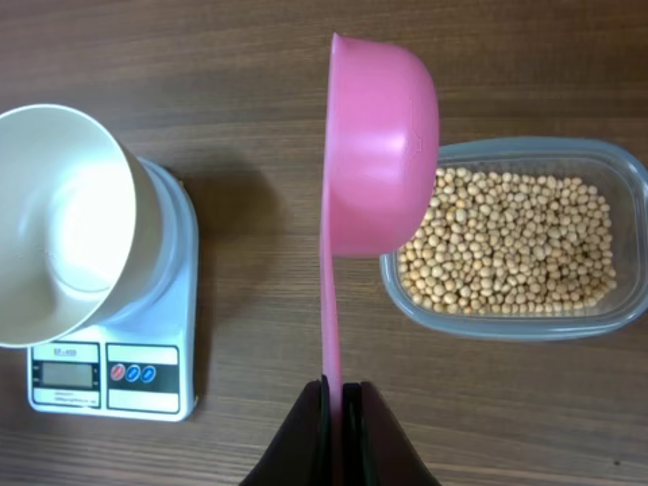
Input: is the surface at (409,375) more distant from the lens than the surface at (346,208)
Yes or no?
Output: Yes.
Input: Hey, which is nearer the camera, the surface at (554,452) or the surface at (53,296)?
Output: I'd say the surface at (554,452).
Input: Figure out whether the surface at (455,389) or the surface at (470,149) is nearer the camera.
Output: The nearer one is the surface at (470,149).
Input: how far the surface at (409,375) from the surface at (554,452)
In cm, please.
Output: Just about 11.2 cm.
Input: Where along the depth axis is the surface at (91,105), counting from the camera, in cm?
Output: 43.1 cm, roughly.
Input: Between the surface at (470,149) and the surface at (455,389), how far is it, in cm?
Output: roughly 17.5 cm
Input: I'd like to know the distance between the surface at (346,208) and the surface at (53,296). In cm, please.
Output: About 33.6 cm, straight-line.
